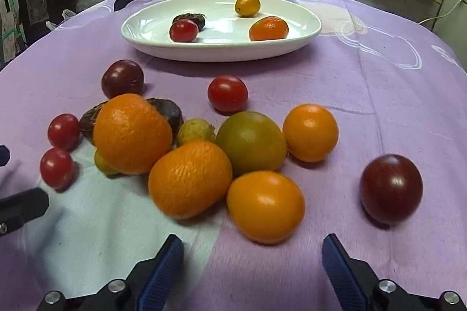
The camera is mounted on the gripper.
Hit the dark plum tomato at pixel (391, 189) from its left side, as seen in the image: would it move toward the picture's middle?
No

Treating the image as a 2D array with row 0 at the bottom, is the orange tomato at pixel (266, 206) in a lower-numbered row than the green-brown tomato at pixel (252, 143)?
Yes

If the green-brown tomato at pixel (252, 143) stays put and the dark plum tomato at pixel (391, 189) is nudged so they separate, which way is the dark plum tomato at pixel (391, 189) nudged, right or left, as the camera sees it?
Right

